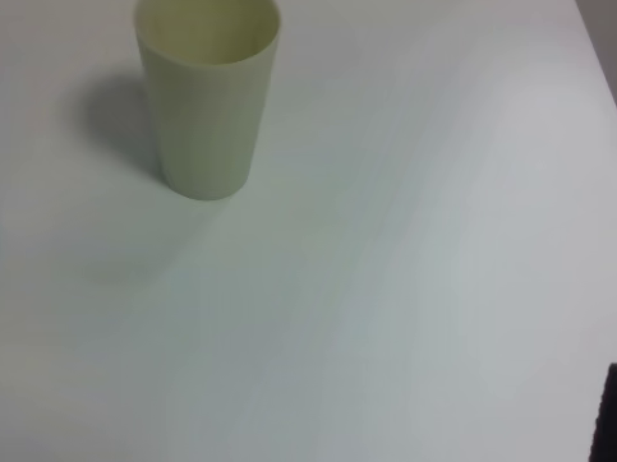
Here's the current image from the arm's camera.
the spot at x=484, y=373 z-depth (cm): 39
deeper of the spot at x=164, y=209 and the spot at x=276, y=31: spot at x=164, y=209
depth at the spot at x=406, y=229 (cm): 45
